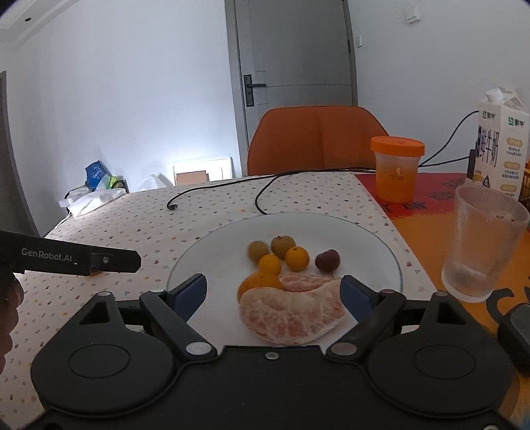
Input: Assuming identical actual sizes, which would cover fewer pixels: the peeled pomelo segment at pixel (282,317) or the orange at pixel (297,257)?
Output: the orange
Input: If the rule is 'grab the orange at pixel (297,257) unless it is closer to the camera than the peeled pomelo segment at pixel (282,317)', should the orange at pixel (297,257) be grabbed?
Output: yes
